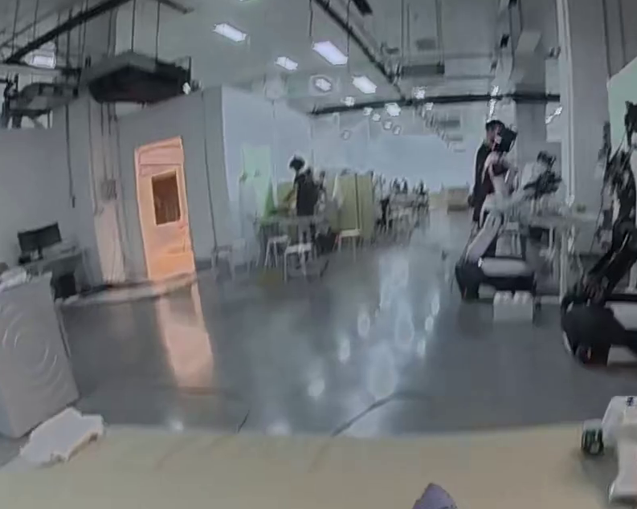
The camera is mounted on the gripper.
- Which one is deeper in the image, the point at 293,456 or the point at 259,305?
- the point at 259,305
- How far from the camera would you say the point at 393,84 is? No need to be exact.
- 7.1 metres
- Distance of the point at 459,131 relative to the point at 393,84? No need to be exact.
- 1.3 metres
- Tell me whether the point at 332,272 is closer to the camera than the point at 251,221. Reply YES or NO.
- YES
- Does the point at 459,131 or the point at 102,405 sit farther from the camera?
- the point at 459,131
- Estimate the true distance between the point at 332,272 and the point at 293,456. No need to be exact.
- 5.0 metres
